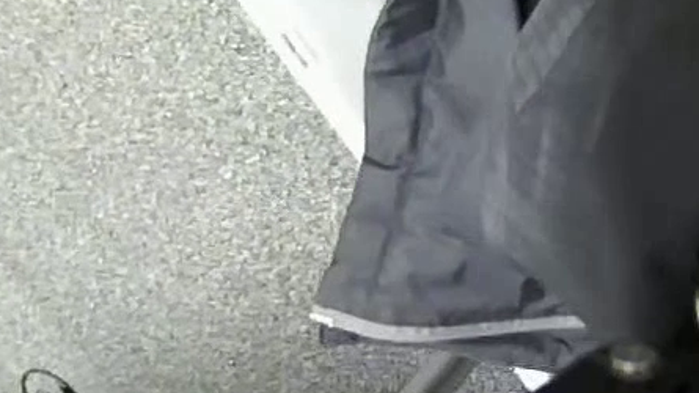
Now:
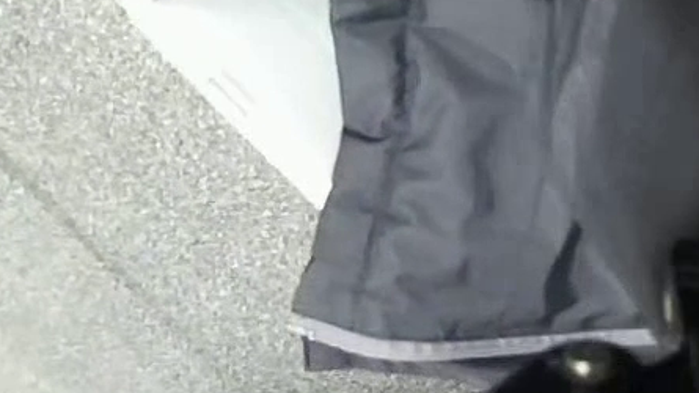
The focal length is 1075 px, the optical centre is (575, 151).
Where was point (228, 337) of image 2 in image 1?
[77, 287]
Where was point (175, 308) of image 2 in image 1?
[24, 253]
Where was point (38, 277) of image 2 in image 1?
out of view
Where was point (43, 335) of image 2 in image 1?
out of view
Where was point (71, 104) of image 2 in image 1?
out of view
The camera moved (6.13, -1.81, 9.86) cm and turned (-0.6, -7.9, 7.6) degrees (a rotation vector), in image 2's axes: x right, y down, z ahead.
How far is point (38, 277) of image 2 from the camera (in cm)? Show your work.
Same point in image 1: out of view, so can't triangulate
Depth ≈ 267.6 cm
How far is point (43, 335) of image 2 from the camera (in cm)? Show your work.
Same point in image 1: out of view, so can't triangulate
Depth ≈ 291.9 cm
